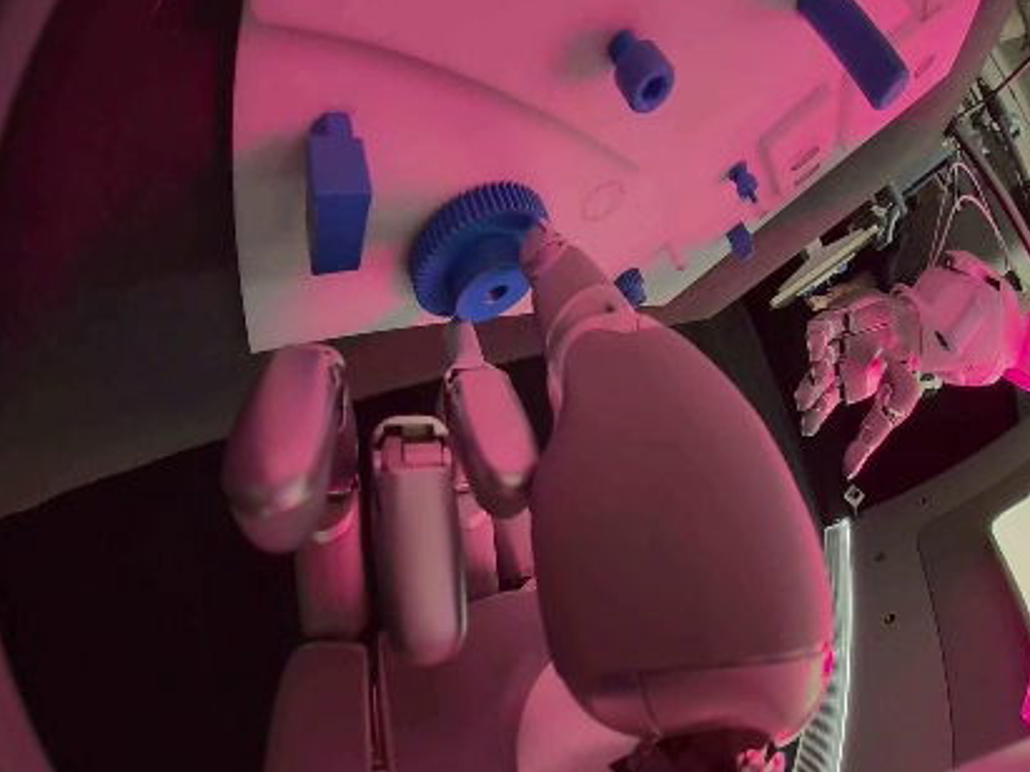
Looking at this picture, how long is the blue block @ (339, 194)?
Roughly 3.2 cm

